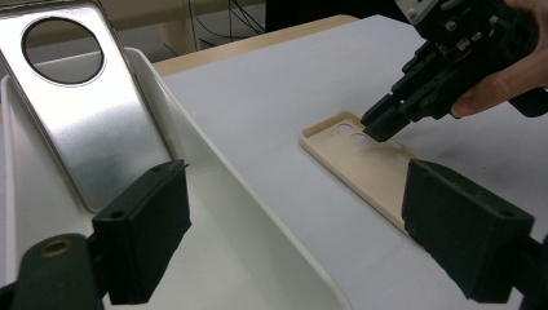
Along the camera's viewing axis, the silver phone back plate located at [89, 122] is 23 centimetres out.
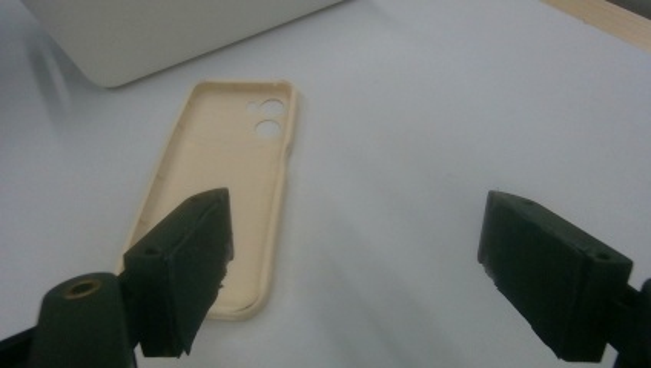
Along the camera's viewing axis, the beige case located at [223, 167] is 22 centimetres out.
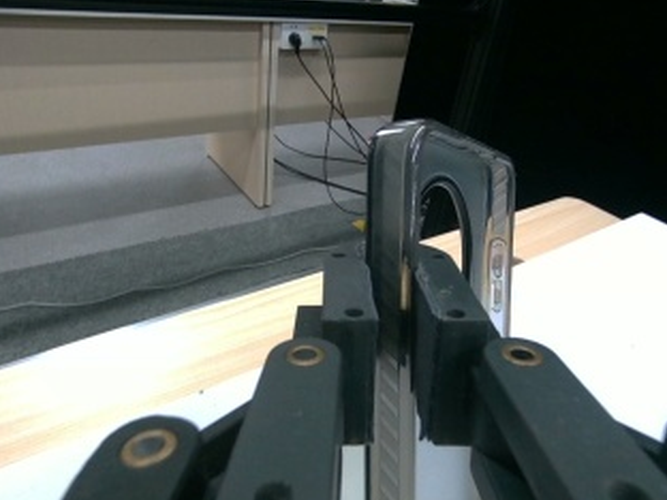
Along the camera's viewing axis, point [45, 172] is 193 centimetres out.
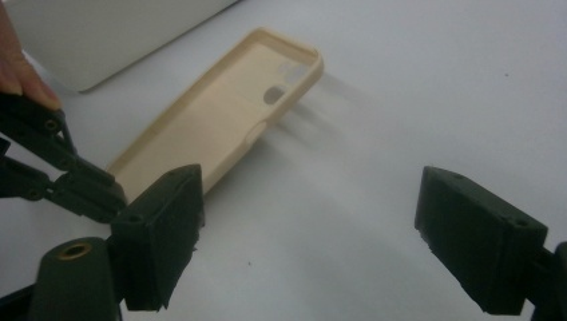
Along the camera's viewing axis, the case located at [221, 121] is 22 centimetres out.
